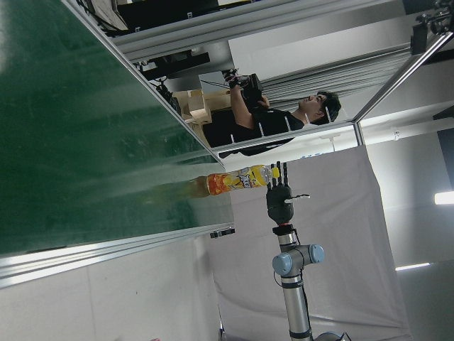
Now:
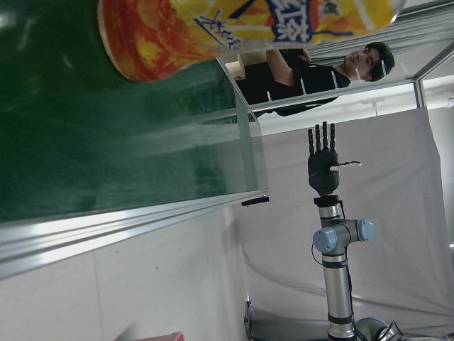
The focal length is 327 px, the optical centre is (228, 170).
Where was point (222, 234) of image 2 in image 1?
[194, 264]
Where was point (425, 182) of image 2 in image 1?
[370, 209]
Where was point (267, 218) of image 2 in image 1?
[235, 248]
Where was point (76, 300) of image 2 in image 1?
[77, 314]
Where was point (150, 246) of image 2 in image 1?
[130, 274]
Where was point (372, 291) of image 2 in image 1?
[331, 310]
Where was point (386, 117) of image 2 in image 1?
[333, 154]
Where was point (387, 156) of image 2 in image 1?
[336, 188]
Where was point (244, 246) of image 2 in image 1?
[215, 276]
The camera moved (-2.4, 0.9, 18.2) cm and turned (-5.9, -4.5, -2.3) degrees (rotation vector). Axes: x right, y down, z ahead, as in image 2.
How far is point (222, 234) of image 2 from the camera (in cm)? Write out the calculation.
Match in image 1: (194, 264)
Lens distortion: small
Corrected for the turn = (194, 264) rotated by (5.9, 4.5, 2.3) degrees = (217, 227)
Parallax in y = 227 - 234 = -7 px, too small to triangulate
Depth by eye ≈ 128.8 cm
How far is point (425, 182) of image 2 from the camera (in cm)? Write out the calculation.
Match in image 1: (370, 209)
Lens distortion: small
Corrected for the turn = (370, 209) rotated by (5.9, 4.5, 2.3) degrees = (399, 182)
Parallax in x = 399 - 425 = -26 px
Pixels from centre = 399 - 228 = 171 px
Depth = (focal length · move right - pixels from centre · move ahead) / parallax = (327 · (-2.4) - 171 · 18.2) / (-26) = (-784.8 - 3112.2) / (-26) = -3897 / (-26) = 149.9 cm
